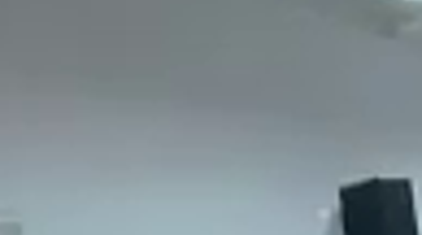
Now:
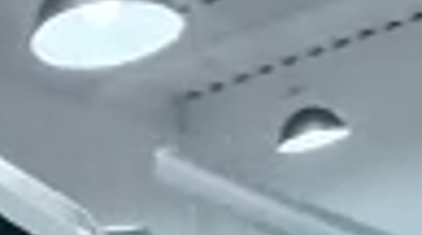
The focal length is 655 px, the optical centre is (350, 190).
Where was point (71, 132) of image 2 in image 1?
[378, 68]
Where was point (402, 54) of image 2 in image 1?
out of view
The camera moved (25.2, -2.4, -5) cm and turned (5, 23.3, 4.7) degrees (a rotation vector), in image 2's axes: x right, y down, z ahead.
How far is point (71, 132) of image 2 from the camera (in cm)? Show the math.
In image 1: (378, 68)
Lens distortion: too large to triangulate
Depth ≈ 427.5 cm
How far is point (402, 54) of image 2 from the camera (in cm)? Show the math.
In image 1: out of view, so can't triangulate
Depth ≈ 590.0 cm
